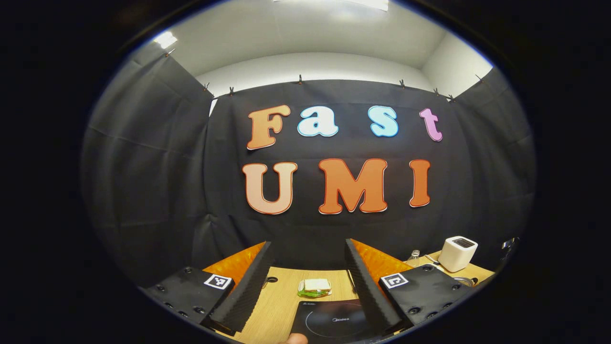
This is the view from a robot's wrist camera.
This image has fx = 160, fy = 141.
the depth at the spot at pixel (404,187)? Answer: 735 millimeters
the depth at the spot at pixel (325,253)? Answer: 746 millimeters
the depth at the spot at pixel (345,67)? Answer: 1323 millimeters
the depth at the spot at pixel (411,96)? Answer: 809 millimeters
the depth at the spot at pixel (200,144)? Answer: 868 millimeters
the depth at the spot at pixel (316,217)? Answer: 785 millimeters
